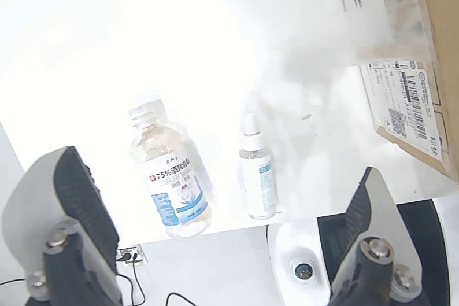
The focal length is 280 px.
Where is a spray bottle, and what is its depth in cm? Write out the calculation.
Position in the image: (257, 181)
Endpoints: (250, 113), (263, 218)
Size in pixels = sqrt((263 - 250)^2 + (218 - 113)^2) = 106 px
Real size ≈ 13.7 cm
Depth = focal length * real size / size in pixels = 280 * 13.7 / 106 = 36.2 cm
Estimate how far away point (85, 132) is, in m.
0.391
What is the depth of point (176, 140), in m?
0.351
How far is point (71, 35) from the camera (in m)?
0.346
